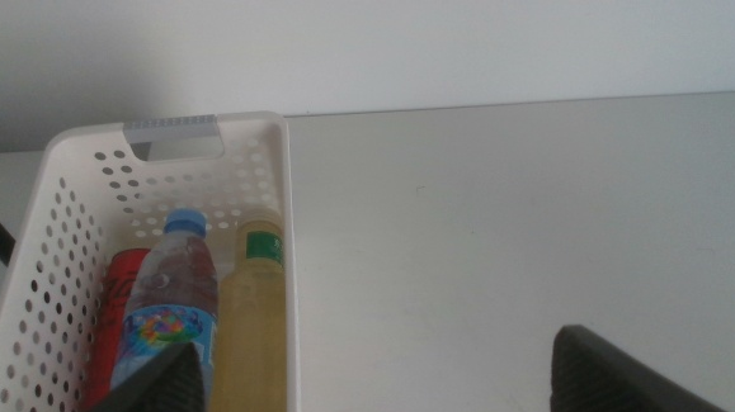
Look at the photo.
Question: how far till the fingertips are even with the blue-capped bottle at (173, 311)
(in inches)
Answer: 9.3 inches more.

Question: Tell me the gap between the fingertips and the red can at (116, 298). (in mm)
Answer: Around 409 millimetres, I'd say.

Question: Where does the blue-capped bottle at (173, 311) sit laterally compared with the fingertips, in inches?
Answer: That's 5.1 inches left.

